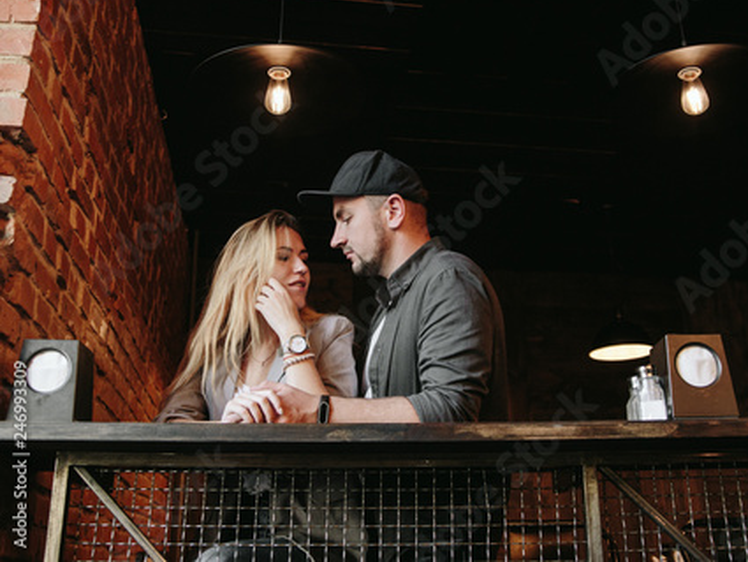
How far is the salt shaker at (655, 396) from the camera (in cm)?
168.6
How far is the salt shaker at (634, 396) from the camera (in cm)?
177.0
